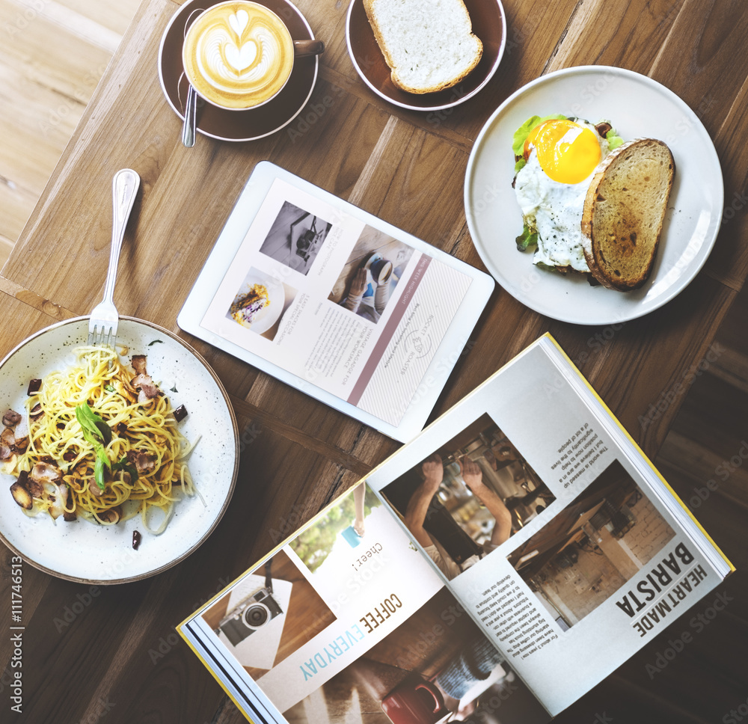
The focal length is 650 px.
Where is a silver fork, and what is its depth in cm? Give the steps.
Position in the image: (118, 225)
Endpoints: (100, 343), (127, 168)
Span in pixels = sqrt((127 - 100)**2 + (343 - 168)**2) = 177 px
Actual span ~ 16.4 cm
Distance from the camera = focal length * actual span / span in pixels = 650 * 16.4 / 177 = 60.2 cm
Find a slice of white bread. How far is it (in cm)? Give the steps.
Position in the image: (627, 213)
Endpoints: (609, 288), (645, 138)
Span in pixels = sqrt((645 - 609)**2 + (288 - 138)**2) = 154 px
Actual span ~ 13.7 cm
Distance from the camera = focal length * actual span / span in pixels = 650 * 13.7 / 154 = 57.8 cm
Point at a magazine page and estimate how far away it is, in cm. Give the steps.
Position in the image: (547, 525)
Endpoints: (461, 402), (634, 651)
Span in pixels = sqrt((634 - 461)**2 + (651 - 402)**2) = 303 px
Actual span ~ 26.9 cm
Distance from the camera = focal length * actual span / span in pixels = 650 * 26.9 / 303 = 57.7 cm
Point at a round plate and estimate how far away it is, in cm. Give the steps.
Position in the image: (630, 122)
Endpoints: (485, 263), (700, 124)
Span in pixels = sqrt((700 - 485)**2 + (263 - 124)**2) = 256 px
Actual span ~ 23.2 cm
Distance from the camera = focal length * actual span / span in pixels = 650 * 23.2 / 256 = 58.9 cm
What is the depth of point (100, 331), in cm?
58.0
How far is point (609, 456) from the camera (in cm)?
57.8
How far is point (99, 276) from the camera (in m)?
0.617
